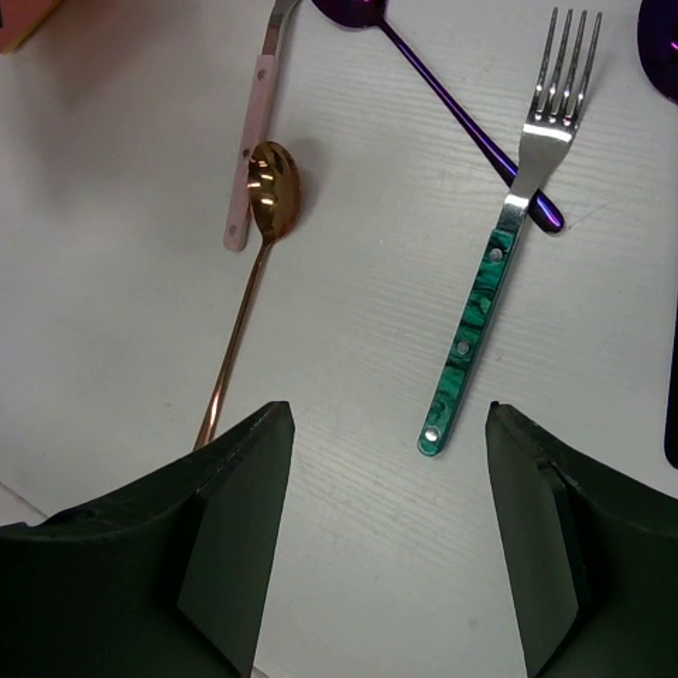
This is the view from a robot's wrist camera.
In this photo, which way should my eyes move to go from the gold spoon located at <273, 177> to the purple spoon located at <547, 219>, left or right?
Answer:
right
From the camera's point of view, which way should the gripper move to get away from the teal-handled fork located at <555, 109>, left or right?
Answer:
left
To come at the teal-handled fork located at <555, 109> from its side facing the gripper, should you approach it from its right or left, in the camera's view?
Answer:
left
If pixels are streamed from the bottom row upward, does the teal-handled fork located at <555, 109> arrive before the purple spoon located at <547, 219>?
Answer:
no
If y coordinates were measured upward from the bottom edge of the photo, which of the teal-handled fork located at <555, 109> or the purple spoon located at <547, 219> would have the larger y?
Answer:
the teal-handled fork
